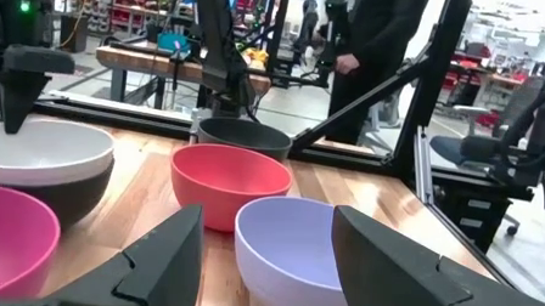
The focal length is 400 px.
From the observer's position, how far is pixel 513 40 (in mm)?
4259

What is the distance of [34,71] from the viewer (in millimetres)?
398

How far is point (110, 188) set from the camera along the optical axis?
508 millimetres

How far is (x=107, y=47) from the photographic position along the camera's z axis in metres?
1.656

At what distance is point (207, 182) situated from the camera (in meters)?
0.530

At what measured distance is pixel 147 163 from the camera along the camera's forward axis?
616 mm

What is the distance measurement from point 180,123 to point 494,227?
2.293 feet

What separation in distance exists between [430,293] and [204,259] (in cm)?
37.3

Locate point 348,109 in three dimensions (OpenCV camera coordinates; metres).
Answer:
(0.143, -0.082, 0.770)

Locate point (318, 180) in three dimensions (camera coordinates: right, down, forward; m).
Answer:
(0.080, 0.049, 0.717)

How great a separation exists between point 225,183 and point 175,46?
1429 millimetres

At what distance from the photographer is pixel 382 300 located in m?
0.078

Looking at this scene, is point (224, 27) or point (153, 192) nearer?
point (153, 192)

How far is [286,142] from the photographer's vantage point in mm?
643

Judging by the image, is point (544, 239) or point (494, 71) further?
point (494, 71)

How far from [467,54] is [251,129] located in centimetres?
435.6

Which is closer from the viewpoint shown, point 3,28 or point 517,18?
point 3,28
